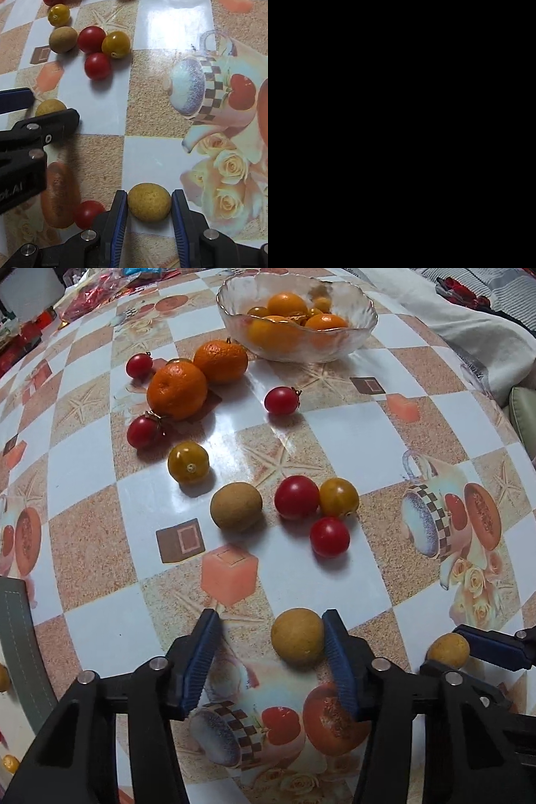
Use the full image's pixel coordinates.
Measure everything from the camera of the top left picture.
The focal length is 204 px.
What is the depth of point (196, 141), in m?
0.129
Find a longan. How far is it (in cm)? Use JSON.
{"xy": [149, 201], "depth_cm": 11.0}
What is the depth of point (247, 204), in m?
0.119
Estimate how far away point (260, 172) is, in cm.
11.8
